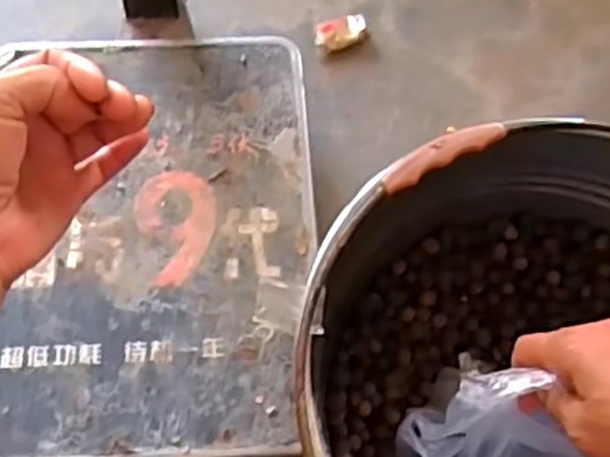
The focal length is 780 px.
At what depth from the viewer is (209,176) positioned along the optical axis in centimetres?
72.3

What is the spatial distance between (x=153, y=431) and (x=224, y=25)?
48.6 cm

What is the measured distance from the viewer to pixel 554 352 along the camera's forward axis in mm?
368

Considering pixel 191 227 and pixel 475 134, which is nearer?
pixel 475 134

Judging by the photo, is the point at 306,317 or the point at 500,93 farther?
the point at 500,93

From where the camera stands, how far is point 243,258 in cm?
69.2

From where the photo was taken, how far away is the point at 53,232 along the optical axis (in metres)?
0.347

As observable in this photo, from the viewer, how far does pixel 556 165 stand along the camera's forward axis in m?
0.569

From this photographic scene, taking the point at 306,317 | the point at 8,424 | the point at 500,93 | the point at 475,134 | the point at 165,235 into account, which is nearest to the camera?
the point at 306,317

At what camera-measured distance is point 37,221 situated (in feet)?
1.103

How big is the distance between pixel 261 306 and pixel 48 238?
13.8 cm

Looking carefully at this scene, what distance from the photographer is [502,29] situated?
0.932 metres

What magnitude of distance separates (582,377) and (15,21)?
78.0cm

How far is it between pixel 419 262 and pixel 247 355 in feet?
0.556

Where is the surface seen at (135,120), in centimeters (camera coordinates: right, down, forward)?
(-7.4, -4.7, 33.7)

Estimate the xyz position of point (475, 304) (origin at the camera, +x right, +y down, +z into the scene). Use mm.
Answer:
(131, 59, 609)

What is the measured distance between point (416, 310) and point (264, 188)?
0.198 metres

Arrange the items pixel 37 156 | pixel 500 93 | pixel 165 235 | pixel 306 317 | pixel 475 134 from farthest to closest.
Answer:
pixel 500 93, pixel 165 235, pixel 475 134, pixel 306 317, pixel 37 156

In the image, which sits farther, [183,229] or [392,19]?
[392,19]

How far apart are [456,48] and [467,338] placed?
433 mm

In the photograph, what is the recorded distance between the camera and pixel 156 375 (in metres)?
0.648

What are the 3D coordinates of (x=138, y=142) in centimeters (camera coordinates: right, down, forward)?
(-8.5, -4.4, 39.1)

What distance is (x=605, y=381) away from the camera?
33.6 cm
